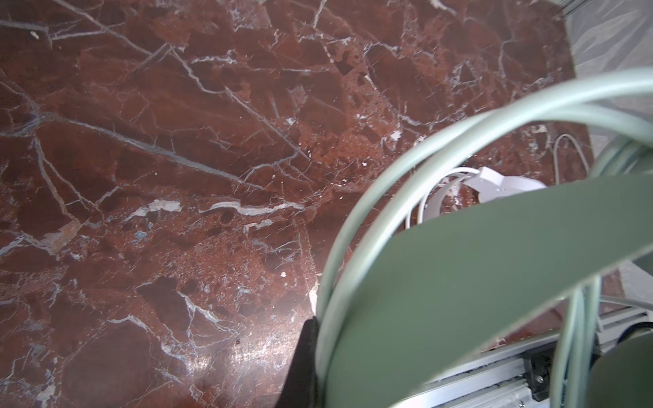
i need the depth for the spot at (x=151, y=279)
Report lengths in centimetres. 24.7
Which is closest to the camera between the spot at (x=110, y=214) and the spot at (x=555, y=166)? spot at (x=110, y=214)
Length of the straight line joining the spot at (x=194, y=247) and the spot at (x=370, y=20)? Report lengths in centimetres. 43.1
